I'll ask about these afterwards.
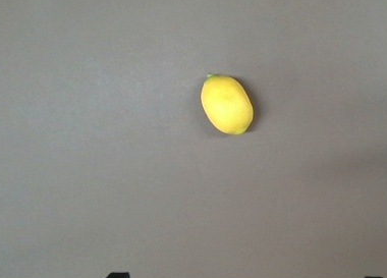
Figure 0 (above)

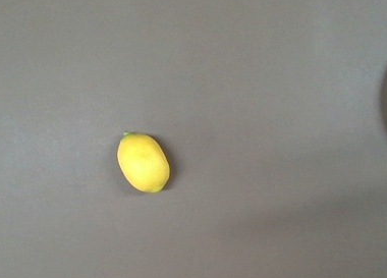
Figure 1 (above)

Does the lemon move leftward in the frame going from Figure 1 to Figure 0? no
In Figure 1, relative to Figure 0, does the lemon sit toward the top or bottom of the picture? bottom
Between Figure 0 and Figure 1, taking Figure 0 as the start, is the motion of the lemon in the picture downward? yes
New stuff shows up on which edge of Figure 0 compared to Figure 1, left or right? left
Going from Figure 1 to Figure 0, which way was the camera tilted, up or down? down
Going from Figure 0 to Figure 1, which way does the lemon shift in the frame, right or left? left
